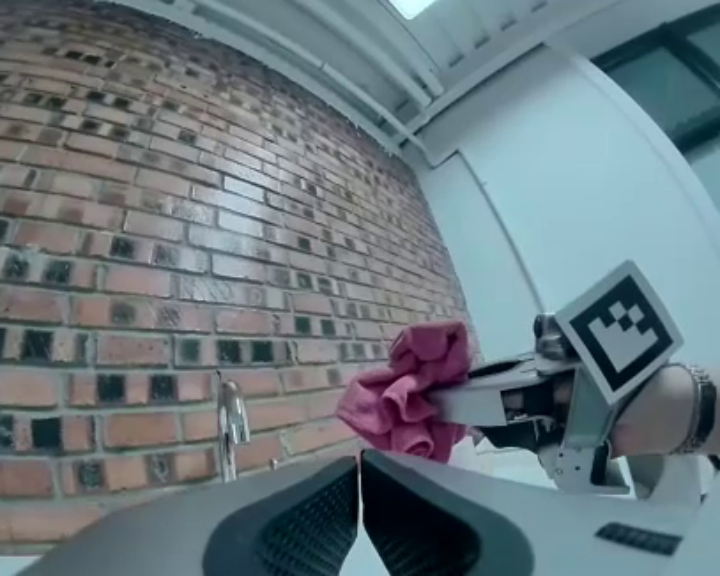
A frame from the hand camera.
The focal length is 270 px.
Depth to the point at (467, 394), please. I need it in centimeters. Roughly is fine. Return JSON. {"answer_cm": 18}
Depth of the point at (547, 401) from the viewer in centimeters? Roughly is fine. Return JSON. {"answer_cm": 15}
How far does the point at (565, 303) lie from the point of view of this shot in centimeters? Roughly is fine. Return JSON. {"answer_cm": 118}
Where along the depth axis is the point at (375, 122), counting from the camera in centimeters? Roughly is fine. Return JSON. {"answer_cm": 189}
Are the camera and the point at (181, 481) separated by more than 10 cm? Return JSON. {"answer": true}
